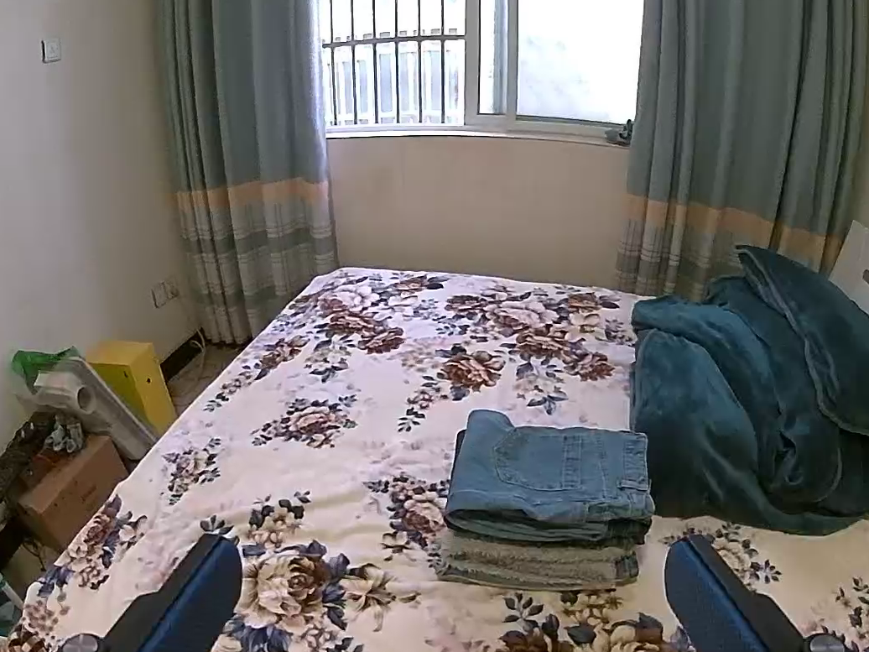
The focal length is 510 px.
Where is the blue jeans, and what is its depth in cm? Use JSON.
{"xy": [542, 485], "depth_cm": 71.0}
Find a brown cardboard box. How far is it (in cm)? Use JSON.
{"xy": [67, 497], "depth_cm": 117.1}
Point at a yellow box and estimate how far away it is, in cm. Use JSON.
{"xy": [127, 367], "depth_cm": 148.2}
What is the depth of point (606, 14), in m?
1.461
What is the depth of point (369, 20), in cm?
162.4
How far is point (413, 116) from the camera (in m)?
1.831
